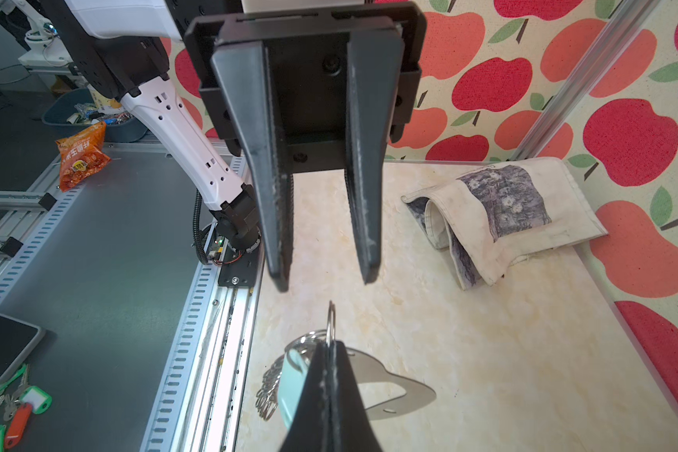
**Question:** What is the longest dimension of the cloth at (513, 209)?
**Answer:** 34.8 cm

